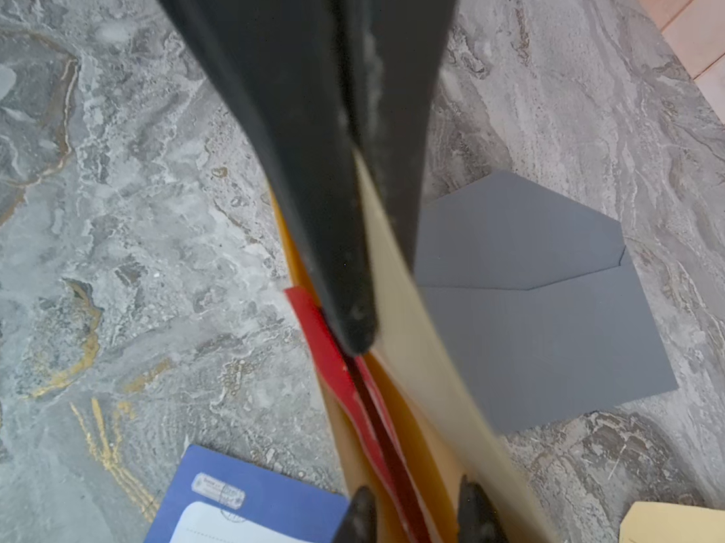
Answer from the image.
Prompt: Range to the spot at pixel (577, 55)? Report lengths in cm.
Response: The spot at pixel (577, 55) sits 41.6 cm from the camera.

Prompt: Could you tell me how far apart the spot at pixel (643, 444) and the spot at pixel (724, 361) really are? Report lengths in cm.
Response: A string stretched from the spot at pixel (643, 444) to the spot at pixel (724, 361) would measure 11.8 cm.

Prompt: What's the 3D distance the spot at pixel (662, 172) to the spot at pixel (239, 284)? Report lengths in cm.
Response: Straight-line distance, the spot at pixel (662, 172) to the spot at pixel (239, 284): 39.0 cm.

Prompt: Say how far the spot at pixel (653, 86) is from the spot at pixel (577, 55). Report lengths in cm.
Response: The distance of the spot at pixel (653, 86) from the spot at pixel (577, 55) is about 9.9 cm.

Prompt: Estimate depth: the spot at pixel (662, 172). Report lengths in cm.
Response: The spot at pixel (662, 172) is at a depth of 38.5 cm.

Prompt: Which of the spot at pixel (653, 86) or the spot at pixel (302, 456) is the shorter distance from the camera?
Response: Of the spot at pixel (653, 86) and the spot at pixel (302, 456), the lower depth value goes to the spot at pixel (302, 456).

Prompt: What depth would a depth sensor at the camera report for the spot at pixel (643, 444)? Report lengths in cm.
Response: In this image, the depth of the spot at pixel (643, 444) is roughly 27.9 cm.

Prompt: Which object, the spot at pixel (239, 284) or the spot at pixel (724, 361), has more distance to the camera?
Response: Between the spot at pixel (239, 284) and the spot at pixel (724, 361), the more distant from the lens is the spot at pixel (724, 361).

